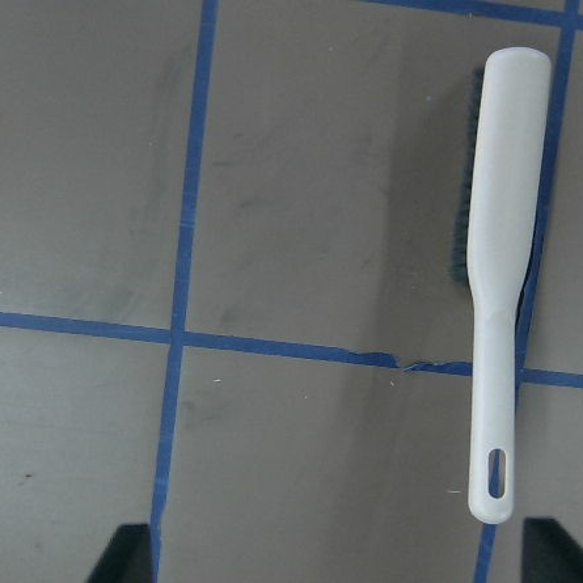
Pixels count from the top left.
The width of the handle at [493, 354] is 2.3 centimeters.
The true length of the handle at [493, 354], not its pixel size, is 12.2 centimeters.
From where the picture was taken, the handle at [493, 354] is about 35.8 centimeters away.
